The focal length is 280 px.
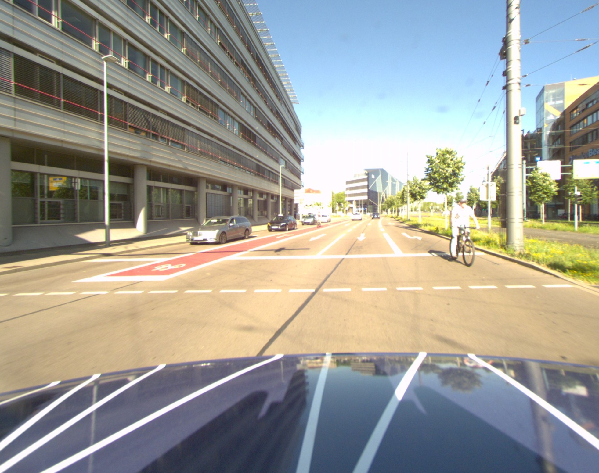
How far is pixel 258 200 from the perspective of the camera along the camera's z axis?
34366 mm

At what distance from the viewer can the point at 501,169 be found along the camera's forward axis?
8.97 metres

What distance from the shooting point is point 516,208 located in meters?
8.34

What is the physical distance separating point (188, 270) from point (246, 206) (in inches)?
969

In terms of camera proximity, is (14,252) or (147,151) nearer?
(14,252)

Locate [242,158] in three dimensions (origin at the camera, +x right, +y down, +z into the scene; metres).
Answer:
(-5.54, -7.91, 28.04)

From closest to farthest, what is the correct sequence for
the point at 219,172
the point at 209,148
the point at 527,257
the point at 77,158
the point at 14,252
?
the point at 527,257, the point at 14,252, the point at 77,158, the point at 209,148, the point at 219,172

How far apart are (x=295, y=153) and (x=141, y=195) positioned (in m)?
42.9

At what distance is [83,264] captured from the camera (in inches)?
428

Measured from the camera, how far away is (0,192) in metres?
11.0

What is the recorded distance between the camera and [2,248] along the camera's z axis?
11.2m

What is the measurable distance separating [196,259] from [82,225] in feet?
24.0

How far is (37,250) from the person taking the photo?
1210 cm

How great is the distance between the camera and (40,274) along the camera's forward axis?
943cm

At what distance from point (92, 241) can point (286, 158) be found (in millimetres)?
37288

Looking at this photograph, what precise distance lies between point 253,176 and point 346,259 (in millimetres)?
23706

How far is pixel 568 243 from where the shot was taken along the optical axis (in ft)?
43.6

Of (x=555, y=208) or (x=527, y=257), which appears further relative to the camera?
(x=555, y=208)

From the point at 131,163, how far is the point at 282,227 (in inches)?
487

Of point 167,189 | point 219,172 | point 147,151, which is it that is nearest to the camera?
point 147,151

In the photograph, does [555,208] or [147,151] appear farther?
[555,208]

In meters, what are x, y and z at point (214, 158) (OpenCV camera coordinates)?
(-6.74, -6.37, 22.94)

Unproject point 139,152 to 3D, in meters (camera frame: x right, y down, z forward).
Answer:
(-8.47, -4.59, 15.65)
